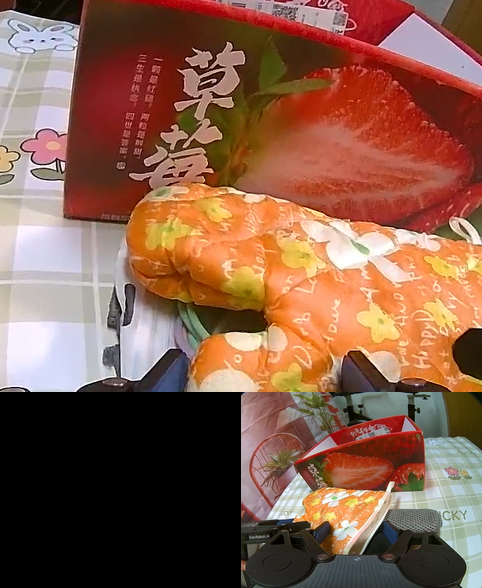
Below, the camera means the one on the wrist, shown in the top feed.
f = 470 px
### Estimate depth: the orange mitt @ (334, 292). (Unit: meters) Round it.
0.17 meters

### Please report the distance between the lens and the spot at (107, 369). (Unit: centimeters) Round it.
18 centimeters

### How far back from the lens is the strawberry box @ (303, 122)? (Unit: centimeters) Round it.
23 centimeters

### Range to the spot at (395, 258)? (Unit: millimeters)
203 millimeters

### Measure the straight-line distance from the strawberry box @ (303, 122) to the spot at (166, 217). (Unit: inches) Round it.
4 inches

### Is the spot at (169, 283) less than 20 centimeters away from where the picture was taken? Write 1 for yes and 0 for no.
1

